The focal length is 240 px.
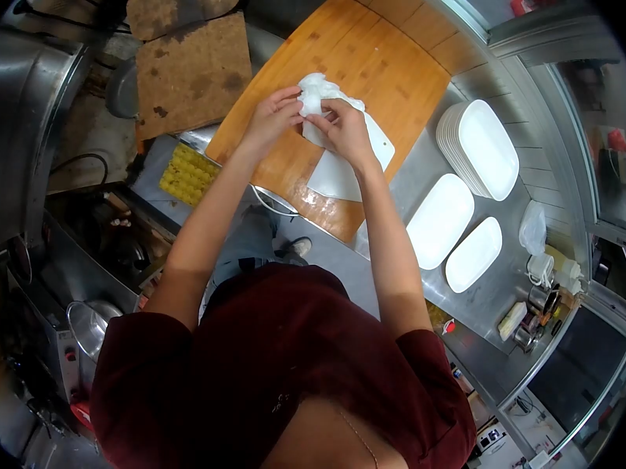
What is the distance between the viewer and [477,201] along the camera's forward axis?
51.1 cm

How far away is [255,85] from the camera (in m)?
0.384

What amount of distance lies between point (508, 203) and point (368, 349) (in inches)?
27.20

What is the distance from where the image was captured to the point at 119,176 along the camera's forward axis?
94.0cm

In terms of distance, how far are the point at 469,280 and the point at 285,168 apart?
58.1cm

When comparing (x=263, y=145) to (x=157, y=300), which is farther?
(x=263, y=145)

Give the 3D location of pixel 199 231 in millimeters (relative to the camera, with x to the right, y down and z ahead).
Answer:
(-153, -4, 299)

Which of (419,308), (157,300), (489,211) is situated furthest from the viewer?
(489,211)

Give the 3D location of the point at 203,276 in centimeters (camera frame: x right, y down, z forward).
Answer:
(-15.9, 6.2, 32.4)

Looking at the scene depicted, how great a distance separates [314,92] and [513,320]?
105.7cm

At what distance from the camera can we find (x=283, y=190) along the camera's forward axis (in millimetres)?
451

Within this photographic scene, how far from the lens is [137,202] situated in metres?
1.128

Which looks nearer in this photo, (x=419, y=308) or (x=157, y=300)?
(x=157, y=300)

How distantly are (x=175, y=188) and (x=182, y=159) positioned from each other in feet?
0.551

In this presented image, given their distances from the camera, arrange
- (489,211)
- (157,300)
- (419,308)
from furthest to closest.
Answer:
(489,211)
(419,308)
(157,300)

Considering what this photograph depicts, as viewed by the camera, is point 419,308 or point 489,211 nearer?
point 419,308

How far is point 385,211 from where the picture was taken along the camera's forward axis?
33.3 cm

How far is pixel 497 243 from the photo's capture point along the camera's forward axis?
559 millimetres

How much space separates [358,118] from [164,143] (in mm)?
1224

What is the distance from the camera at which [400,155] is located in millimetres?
459

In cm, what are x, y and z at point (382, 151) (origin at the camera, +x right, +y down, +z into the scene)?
(14.1, -16.5, 44.9)

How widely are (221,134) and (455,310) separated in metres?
0.784

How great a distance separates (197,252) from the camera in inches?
11.80
